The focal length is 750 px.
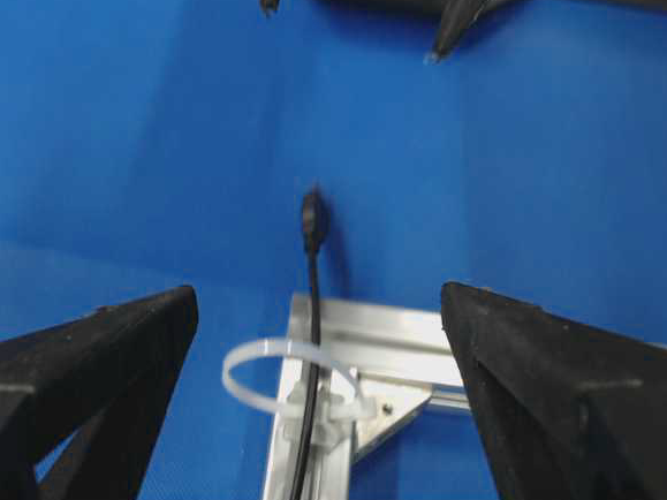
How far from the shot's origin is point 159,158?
35.9 cm

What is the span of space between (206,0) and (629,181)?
24.9cm

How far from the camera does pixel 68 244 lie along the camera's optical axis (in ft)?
1.071

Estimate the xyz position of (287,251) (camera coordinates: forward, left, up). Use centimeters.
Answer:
(33.8, 2.1, -0.1)

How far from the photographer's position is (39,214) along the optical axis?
334mm

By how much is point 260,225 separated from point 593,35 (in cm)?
24.3

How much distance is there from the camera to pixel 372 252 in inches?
13.47

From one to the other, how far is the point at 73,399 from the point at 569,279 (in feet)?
0.945

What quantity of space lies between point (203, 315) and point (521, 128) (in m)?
0.197

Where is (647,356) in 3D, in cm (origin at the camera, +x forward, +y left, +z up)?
(10.2, -4.3, -1.4)

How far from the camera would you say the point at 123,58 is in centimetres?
39.2

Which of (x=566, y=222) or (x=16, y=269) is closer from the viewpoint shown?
(x=16, y=269)

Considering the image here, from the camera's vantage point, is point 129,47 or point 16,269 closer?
point 16,269

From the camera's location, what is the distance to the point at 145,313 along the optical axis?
127mm

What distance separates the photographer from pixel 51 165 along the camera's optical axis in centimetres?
34.9

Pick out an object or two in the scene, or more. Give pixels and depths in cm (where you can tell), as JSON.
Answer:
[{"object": "wire", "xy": [312, 319]}, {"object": "silver corner bracket", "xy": [394, 417], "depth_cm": 27.4}, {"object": "plug", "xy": [315, 221], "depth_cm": 32.1}]

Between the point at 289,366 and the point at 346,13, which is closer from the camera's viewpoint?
the point at 289,366

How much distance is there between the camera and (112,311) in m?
0.129
